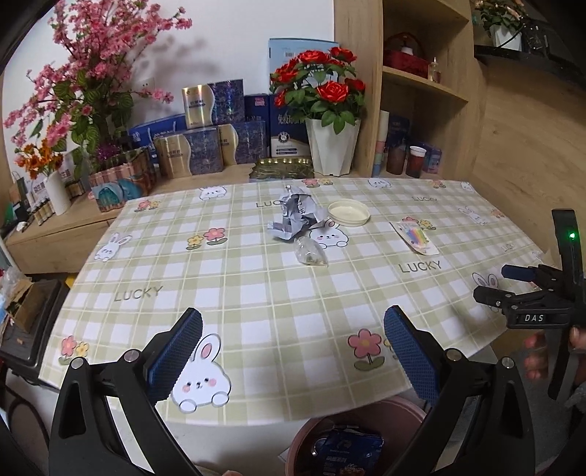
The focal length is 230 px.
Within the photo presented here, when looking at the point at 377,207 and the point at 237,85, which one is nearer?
the point at 377,207

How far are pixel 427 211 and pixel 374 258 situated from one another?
26.9 cm

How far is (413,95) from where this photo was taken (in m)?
0.79

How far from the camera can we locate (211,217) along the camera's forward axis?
455mm

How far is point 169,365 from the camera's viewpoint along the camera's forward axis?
7.0 centimetres

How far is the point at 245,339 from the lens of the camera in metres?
0.24

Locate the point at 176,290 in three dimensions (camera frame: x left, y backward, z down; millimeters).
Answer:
(170, -299, 69)

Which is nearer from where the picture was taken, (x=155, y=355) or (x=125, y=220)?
(x=155, y=355)

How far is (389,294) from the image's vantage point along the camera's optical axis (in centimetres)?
29.7

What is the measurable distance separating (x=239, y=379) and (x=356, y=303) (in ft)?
0.58

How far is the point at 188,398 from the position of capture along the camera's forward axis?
18.0 centimetres

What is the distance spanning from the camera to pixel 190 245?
14.99 inches

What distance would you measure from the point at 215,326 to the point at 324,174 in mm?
591

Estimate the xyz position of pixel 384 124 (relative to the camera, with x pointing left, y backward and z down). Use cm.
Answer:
(-29.9, -61.1, -38.5)

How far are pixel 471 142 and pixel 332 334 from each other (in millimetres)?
917

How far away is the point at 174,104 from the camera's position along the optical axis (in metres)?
0.72

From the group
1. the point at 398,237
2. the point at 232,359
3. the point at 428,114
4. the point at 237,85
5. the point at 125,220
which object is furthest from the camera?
the point at 428,114
